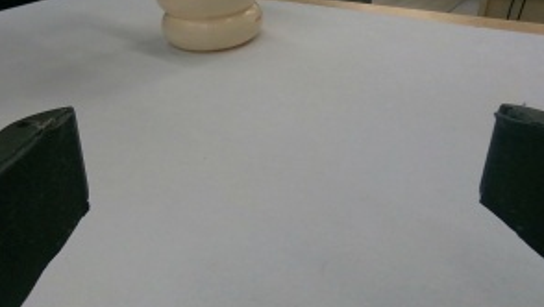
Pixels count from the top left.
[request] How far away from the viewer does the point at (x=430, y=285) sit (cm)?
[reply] 16 cm
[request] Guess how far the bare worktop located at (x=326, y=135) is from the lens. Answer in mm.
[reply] 252 mm
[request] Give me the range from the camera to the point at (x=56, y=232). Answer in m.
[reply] 0.08 m
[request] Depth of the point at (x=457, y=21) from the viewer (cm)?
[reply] 45 cm
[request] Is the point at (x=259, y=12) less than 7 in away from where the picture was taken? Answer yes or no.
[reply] No
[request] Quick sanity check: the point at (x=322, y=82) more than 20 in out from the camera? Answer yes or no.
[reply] No
